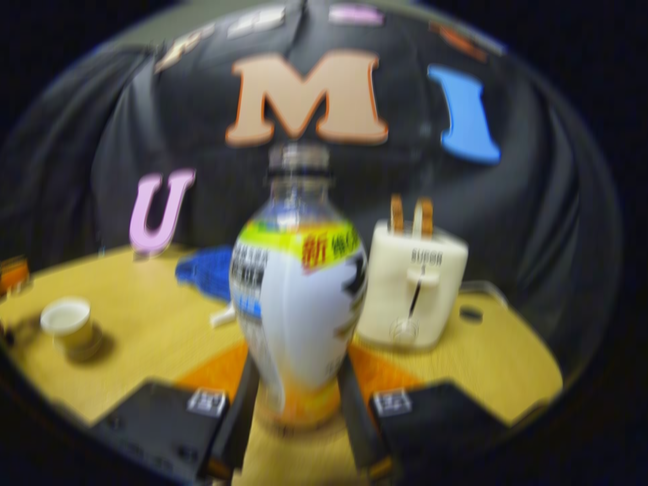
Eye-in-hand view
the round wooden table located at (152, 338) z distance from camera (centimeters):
18
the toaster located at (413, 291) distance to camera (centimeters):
20
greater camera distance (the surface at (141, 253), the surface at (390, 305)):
surface at (141, 253)
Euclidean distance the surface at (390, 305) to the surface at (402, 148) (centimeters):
31
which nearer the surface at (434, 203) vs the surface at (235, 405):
surface at (235, 405)
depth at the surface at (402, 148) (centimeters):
35
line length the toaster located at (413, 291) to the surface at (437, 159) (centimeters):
30
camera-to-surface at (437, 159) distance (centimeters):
34
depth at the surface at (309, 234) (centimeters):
8
